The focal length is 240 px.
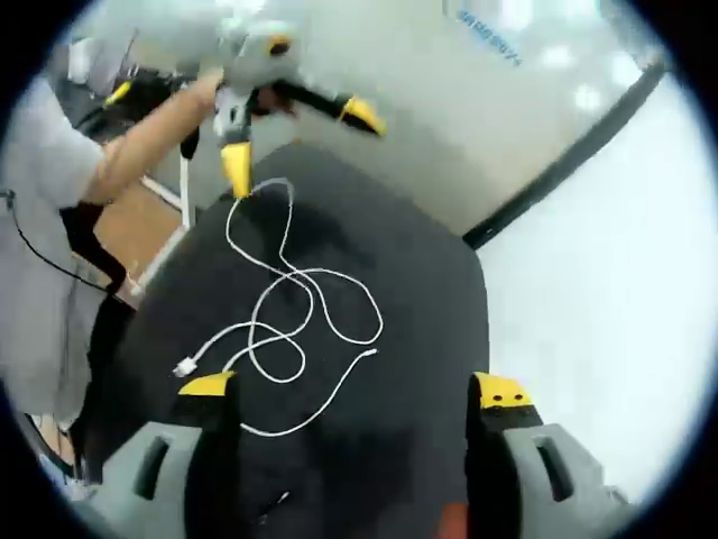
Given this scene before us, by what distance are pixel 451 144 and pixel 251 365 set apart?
690 mm

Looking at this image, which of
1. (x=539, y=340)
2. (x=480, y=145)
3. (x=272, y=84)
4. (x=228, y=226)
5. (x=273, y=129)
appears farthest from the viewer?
(x=273, y=129)

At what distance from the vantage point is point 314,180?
1.646 feet

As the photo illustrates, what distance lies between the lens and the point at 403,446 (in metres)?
0.299

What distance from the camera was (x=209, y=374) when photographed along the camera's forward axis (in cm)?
23.3

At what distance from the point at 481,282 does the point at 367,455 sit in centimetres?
58.7

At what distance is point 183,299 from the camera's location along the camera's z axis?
0.844 feet

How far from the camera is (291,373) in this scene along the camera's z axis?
0.946 ft

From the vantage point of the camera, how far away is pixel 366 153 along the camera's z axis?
2.153 feet

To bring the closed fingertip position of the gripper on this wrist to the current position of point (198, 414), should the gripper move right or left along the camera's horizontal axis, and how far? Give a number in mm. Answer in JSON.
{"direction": "left", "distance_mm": 71}

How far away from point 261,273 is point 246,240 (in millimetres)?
63

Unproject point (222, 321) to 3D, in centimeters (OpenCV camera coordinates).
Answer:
(-17.8, 7.0, 27.5)

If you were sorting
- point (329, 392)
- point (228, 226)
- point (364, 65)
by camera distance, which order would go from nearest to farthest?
1. point (329, 392)
2. point (228, 226)
3. point (364, 65)

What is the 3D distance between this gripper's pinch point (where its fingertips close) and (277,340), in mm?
215

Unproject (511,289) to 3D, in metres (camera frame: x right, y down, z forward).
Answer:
(0.421, 0.055, 0.548)

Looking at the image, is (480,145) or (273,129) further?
(273,129)

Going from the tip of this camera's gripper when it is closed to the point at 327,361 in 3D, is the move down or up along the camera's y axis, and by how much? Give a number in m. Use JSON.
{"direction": "down", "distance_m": 0.077}

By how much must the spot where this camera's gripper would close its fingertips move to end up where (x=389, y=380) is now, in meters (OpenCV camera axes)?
(0.043, 0.125, 0.226)

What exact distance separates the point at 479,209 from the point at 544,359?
0.518m

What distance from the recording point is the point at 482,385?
0.086 meters

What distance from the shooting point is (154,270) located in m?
0.845

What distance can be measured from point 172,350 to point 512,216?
885 mm

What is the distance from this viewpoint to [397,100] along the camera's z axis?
20.07 inches

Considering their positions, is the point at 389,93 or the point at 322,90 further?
the point at 389,93

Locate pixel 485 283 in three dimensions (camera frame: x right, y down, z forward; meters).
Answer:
(0.397, 0.045, 0.656)

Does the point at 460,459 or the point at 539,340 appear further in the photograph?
the point at 539,340

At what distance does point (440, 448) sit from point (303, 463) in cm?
25.3
